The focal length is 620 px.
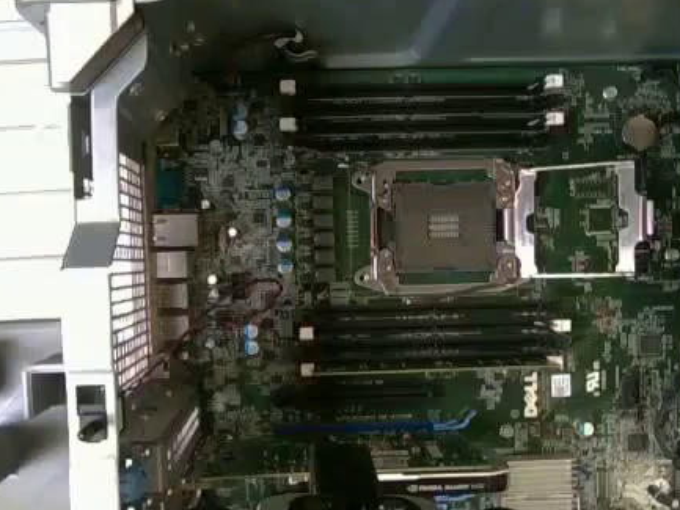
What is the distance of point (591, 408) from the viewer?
1.203 feet

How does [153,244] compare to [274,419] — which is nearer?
[153,244]

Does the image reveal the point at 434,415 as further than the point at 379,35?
Yes

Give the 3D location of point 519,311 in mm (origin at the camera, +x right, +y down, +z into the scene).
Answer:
(101, 33, 359)

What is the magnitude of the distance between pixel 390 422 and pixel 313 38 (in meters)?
0.214

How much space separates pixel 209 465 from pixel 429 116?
0.225m

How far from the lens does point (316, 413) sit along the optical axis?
35.5 centimetres

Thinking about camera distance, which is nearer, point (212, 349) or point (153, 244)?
point (153, 244)

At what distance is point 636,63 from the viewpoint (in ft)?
1.231

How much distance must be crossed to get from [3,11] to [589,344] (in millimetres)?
401

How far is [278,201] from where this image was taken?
353mm

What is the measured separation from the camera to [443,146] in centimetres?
36.1

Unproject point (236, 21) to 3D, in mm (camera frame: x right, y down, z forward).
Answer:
(-47, -105, 281)

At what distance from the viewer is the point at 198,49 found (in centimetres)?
31.1

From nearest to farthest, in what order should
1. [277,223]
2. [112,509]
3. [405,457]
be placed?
[112,509] → [405,457] → [277,223]

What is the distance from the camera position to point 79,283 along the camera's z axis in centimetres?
20.1

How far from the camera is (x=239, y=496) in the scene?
0.285m

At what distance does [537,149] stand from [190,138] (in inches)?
7.80

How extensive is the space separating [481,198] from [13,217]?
10.99 inches

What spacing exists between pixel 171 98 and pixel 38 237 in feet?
0.453

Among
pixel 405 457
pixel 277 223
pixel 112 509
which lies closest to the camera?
pixel 112 509

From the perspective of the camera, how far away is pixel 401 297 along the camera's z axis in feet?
1.175

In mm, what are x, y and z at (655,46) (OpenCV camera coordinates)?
(170, -113, 353)
